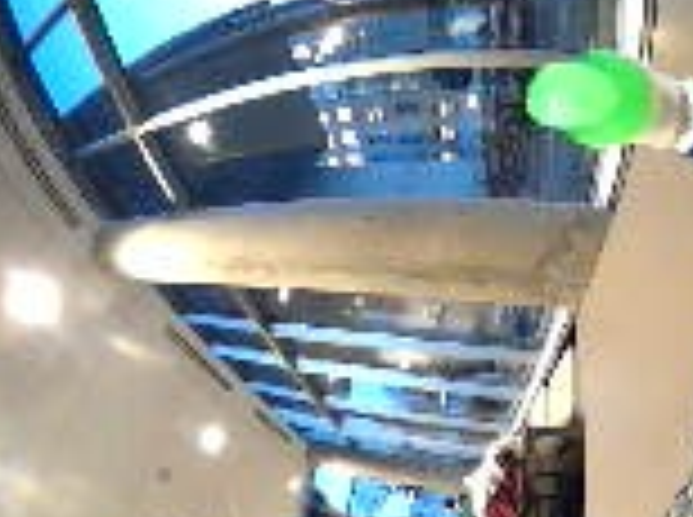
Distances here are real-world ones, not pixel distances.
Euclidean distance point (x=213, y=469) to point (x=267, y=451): 51.5 in
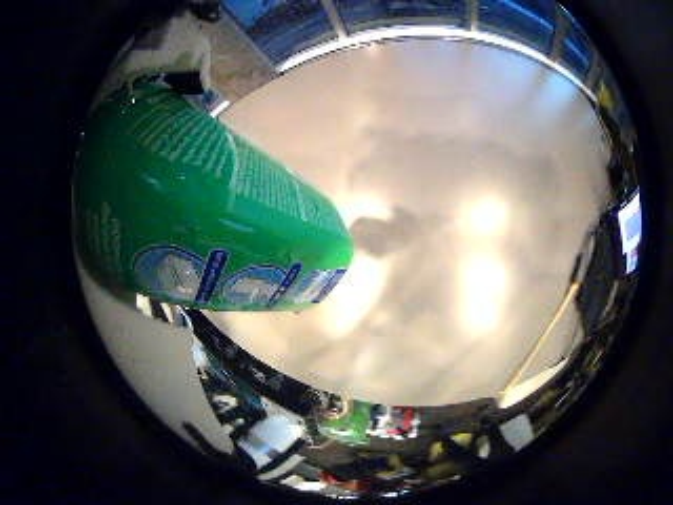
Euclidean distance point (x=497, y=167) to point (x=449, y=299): 9.3 in
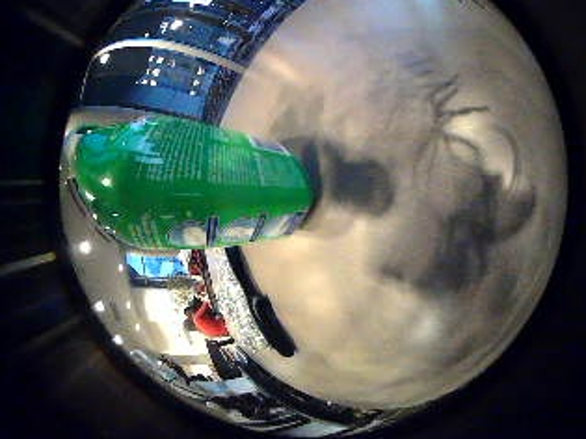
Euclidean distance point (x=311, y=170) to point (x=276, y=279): 5.5 in
